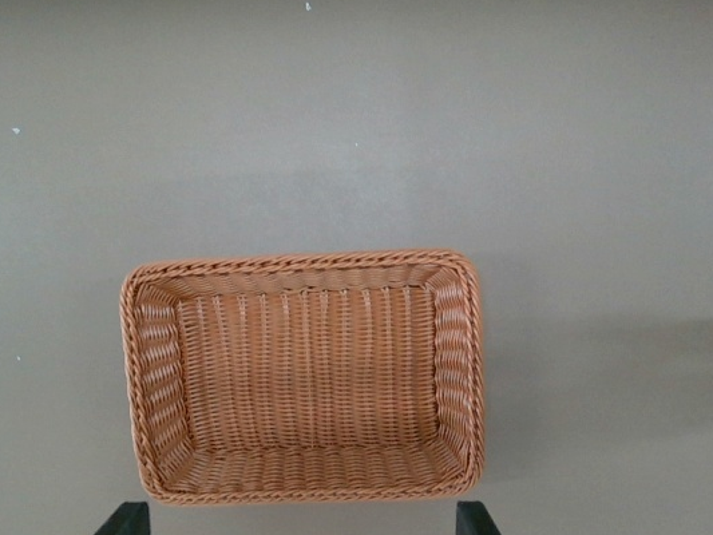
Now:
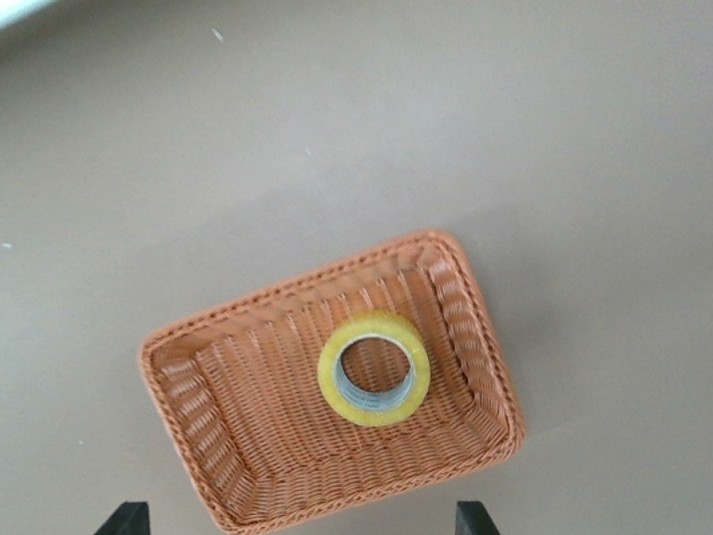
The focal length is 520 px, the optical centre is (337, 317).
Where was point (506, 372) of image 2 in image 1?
[482, 409]
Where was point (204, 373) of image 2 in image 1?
[179, 325]
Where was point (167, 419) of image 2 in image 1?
[130, 357]
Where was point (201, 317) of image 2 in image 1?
[202, 264]
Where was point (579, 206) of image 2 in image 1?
[587, 278]
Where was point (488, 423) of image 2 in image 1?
[447, 457]
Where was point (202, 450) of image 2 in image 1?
[153, 401]
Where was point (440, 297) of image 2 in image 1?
[438, 321]
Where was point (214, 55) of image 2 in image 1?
[297, 21]
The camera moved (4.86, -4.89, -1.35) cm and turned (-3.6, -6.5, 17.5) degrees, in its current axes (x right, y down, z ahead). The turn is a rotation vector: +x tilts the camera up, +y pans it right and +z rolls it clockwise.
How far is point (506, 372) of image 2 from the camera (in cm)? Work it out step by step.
Same point in image 1: (482, 409)
Lens distortion: small
Without the rotation = (482, 409) rotated by (3.6, 6.5, -17.5) degrees = (563, 321)
Parallax in x = 563 − 506 = 57 px
Pixels from centre = 563 − 337 = 226 px
Depth = (focal length × move right − pixels from centre × move ahead) / parallax = (520 × 4.86 − 226 × (-1.35)) / 57 = (2527.2 − (-305.1)) / 57 = 2832.3 / 57 = 49.7 cm
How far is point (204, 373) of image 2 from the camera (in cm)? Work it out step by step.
Same point in image 1: (179, 325)
Lens distortion: small
Without the rotation = (179, 325) rotated by (3.6, 6.5, -17.5) degrees = (245, 330)
Parallax in y = 330 − 373 = -43 px
Pixels from centre = 330 − 317 = 13 px
Depth = (focal length × move down − pixels from centre × move ahead) / parallax = (520 × (-4.89) − 13 × (-1.35)) / (-43) = (-2542.8 − (-17.55)) / (-43) = -2525.25 / (-43) = 58.7 cm
